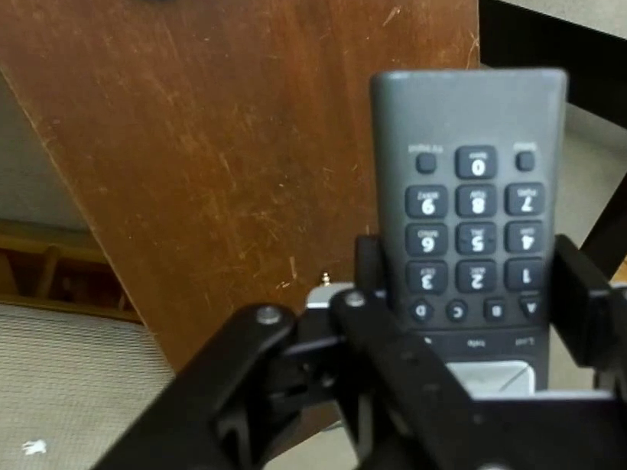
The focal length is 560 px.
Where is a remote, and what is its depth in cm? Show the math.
Position in the image: (472, 210)
Edges: (469, 71), (469, 374)
Apparent size = 374 - 71 = 303 px
Actual size ≈ 8.0 cm
Depth = focal length · actual size / apparent size = 560 · 8.0 / 303 = 14.8 cm
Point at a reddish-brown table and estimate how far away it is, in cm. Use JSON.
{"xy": [213, 134], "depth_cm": 45.8}
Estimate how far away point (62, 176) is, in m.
0.410
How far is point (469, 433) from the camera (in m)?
0.076
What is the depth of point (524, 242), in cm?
14.6
